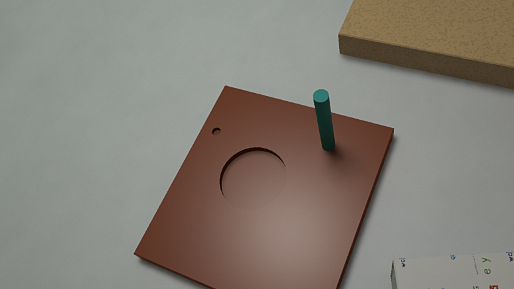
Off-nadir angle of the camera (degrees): 32
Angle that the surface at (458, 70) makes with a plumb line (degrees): 0
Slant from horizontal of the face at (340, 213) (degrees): 0
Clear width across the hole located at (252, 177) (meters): 0.046
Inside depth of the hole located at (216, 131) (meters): 0.003
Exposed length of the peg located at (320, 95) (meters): 0.058
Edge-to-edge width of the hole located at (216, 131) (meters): 0.007
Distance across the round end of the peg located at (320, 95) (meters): 0.009
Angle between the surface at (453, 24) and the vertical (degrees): 90
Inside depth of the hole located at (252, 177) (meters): 0.005
